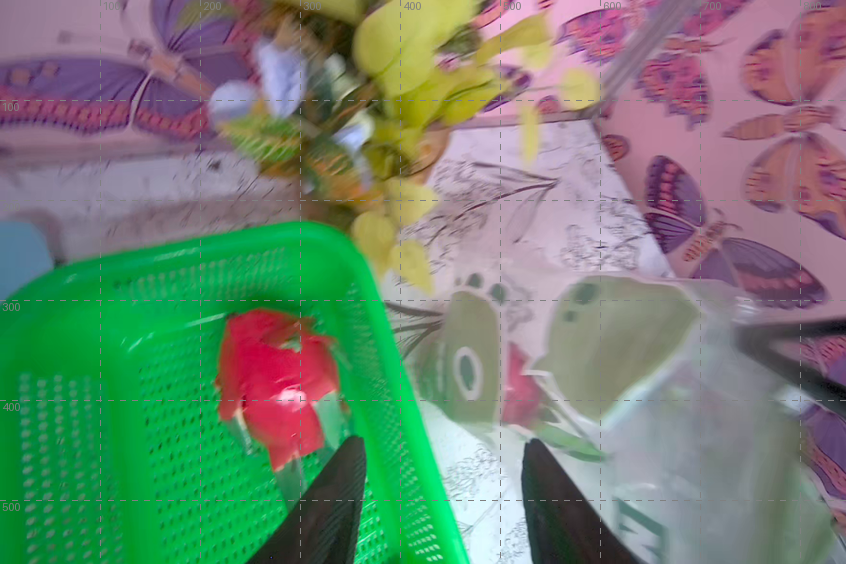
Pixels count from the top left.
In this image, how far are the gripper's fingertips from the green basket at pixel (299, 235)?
26.4 centimetres.
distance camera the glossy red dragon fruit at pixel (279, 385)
25.5 centimetres.
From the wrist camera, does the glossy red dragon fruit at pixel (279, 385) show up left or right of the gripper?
Left.
